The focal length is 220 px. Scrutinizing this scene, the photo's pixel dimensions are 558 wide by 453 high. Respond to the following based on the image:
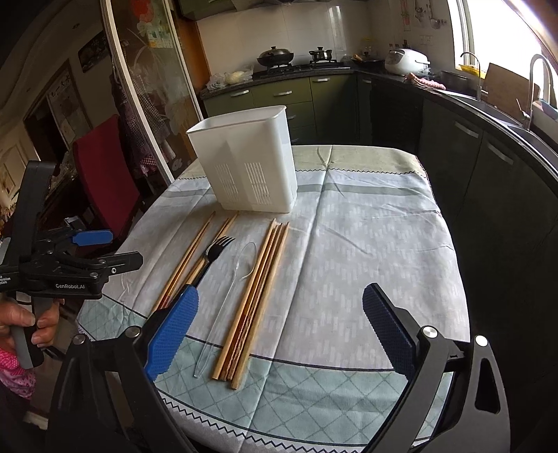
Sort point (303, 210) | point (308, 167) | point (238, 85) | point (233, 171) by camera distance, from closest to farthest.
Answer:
point (233, 171) → point (303, 210) → point (308, 167) → point (238, 85)

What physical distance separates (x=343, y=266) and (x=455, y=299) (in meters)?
0.157

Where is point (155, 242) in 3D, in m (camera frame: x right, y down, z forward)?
(-0.229, 0.023, 0.357)

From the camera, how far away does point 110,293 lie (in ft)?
0.949

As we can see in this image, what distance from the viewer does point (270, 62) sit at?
1.386m

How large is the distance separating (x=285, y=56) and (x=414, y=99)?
115.5cm

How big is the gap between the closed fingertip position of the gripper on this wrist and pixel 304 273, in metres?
0.133

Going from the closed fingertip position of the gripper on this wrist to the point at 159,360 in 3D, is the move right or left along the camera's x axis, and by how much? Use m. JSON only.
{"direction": "left", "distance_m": 0.048}

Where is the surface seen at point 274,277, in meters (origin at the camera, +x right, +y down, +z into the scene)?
(-0.003, 0.059, 0.262)

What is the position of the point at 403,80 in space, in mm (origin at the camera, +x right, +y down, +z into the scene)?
(713, -845, 830)

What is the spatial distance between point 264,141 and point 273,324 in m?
0.215

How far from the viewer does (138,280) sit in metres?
0.300

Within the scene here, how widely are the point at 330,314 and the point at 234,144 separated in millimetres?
238

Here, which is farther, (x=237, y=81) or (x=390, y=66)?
(x=237, y=81)

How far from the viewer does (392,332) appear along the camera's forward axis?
2.99 inches

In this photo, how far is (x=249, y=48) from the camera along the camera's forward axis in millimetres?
1501

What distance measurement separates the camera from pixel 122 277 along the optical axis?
0.312 metres

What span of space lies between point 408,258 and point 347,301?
0.335ft

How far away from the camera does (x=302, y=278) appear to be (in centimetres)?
25.2

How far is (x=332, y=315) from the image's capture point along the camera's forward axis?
8.38 inches

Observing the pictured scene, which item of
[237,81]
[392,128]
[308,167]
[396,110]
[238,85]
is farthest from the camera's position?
[237,81]

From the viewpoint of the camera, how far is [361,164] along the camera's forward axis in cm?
40.0

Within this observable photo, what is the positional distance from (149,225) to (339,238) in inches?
14.72

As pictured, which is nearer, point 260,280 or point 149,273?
point 260,280

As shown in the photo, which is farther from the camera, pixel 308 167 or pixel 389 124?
pixel 389 124

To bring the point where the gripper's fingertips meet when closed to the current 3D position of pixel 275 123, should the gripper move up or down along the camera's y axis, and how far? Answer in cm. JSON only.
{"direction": "up", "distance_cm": 16.3}

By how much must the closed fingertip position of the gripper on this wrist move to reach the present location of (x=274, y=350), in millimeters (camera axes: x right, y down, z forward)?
(-4, 88, 69)
